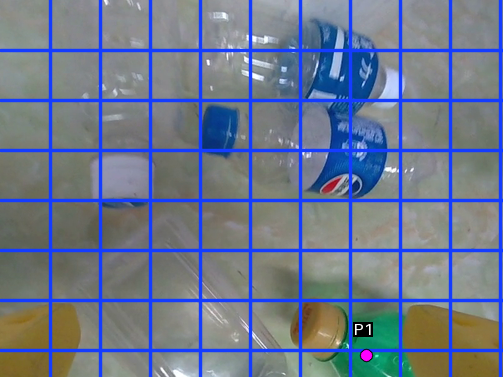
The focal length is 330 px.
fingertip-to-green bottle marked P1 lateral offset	69 mm right
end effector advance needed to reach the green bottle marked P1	46 mm
